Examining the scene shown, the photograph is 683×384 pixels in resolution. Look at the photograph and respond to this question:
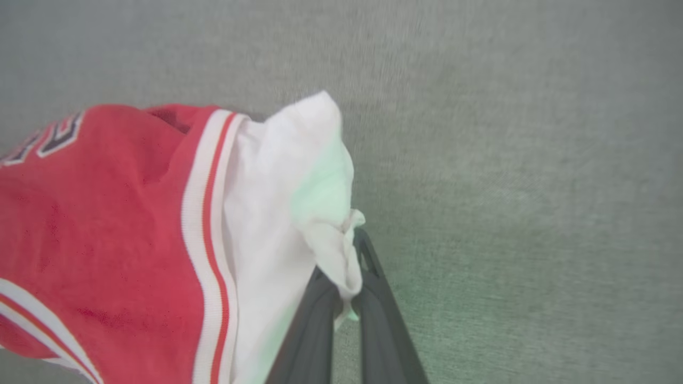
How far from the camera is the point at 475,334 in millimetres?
125

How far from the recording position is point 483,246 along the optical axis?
0.13 metres

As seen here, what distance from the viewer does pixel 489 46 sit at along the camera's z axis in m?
0.15

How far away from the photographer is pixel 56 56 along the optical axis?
20.7cm

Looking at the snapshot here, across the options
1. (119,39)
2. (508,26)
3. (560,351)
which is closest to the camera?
(560,351)

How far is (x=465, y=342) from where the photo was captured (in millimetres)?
126

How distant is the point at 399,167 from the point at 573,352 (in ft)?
0.38

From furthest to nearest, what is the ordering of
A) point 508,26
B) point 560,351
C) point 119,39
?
1. point 119,39
2. point 508,26
3. point 560,351

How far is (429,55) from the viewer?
0.15 m

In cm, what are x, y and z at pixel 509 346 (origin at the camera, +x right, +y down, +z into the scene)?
(7.9, 7.3, 12.1)

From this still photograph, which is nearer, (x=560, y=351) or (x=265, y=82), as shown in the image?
(x=560, y=351)

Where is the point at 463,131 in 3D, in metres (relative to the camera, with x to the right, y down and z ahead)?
(0.065, -0.031, 0.140)

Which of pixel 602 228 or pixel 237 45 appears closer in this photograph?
pixel 602 228

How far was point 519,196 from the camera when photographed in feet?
0.43

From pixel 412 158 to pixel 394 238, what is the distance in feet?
0.14

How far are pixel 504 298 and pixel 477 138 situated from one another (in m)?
0.08

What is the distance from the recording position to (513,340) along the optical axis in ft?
0.40

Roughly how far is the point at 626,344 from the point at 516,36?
0.536 ft

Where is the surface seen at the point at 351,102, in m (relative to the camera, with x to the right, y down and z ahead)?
(0.006, -0.050, 0.152)

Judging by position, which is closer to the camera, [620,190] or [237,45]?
[620,190]

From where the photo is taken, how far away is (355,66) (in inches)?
6.14

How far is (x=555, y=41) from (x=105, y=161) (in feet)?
0.80

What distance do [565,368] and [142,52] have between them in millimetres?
314
